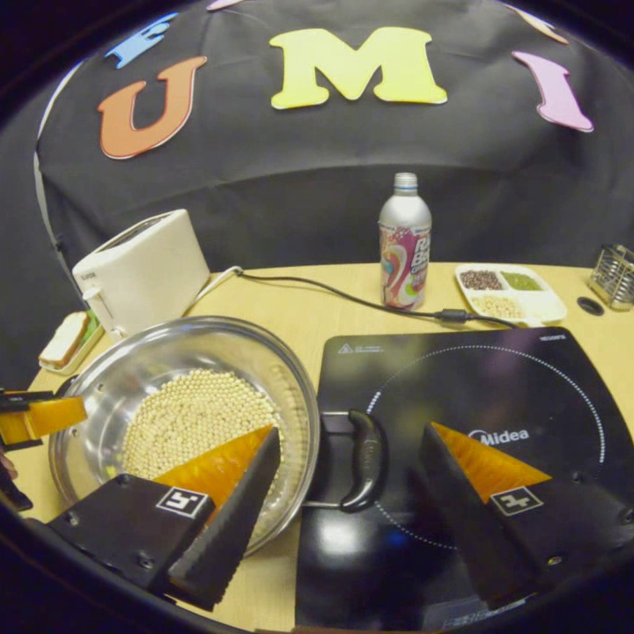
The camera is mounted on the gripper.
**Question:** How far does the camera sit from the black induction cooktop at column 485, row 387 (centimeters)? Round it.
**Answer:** 22 cm from the camera.

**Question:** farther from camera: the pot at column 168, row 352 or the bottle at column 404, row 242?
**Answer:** My answer is the bottle.

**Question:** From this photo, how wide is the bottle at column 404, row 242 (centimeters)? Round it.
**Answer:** Probably around 6 cm.

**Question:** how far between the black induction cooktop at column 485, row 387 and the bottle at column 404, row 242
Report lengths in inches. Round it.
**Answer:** Close to 8 in.

